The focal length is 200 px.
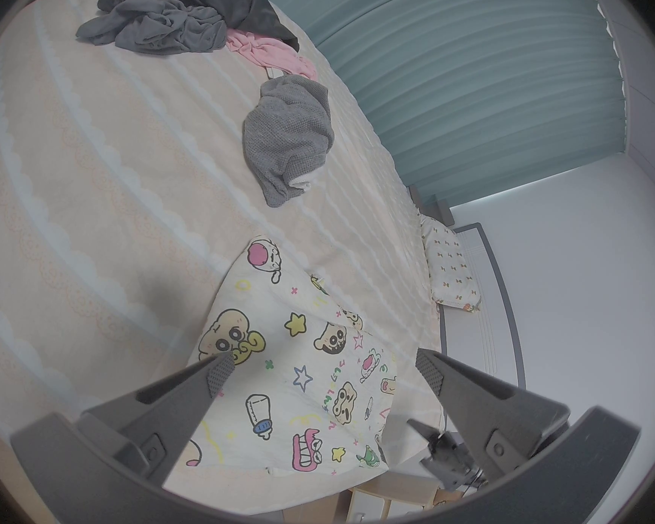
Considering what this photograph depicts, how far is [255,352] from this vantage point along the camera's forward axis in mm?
132

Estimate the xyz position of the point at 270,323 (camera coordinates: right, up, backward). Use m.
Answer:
(-0.046, -0.050, -0.151)

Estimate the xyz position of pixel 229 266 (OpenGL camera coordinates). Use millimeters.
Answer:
(-95, -5, -178)

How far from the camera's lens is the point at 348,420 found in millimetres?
198

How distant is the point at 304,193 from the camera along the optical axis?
296mm

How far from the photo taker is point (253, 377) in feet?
0.405

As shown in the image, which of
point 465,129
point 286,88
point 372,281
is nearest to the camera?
point 286,88

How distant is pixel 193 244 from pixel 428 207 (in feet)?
6.333

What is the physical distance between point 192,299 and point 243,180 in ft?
0.482

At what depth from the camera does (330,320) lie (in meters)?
0.223

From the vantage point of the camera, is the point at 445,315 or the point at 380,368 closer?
the point at 380,368

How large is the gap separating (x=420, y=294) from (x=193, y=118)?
0.858 meters

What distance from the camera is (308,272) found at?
0.862ft

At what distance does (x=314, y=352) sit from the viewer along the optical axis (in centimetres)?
17.7

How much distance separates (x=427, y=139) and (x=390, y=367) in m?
1.578

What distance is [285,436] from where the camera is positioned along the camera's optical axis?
0.422 feet

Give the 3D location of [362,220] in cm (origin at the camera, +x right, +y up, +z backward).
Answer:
(8.4, 10.0, -45.8)

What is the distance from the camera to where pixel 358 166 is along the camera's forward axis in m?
0.539

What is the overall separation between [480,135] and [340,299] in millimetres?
1698

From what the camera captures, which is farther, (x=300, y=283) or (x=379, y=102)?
(x=379, y=102)

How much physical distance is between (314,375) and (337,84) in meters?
1.073

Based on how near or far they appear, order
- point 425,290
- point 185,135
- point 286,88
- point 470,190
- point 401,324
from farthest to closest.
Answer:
point 470,190 > point 425,290 > point 401,324 > point 286,88 > point 185,135

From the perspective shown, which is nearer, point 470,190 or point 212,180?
point 212,180
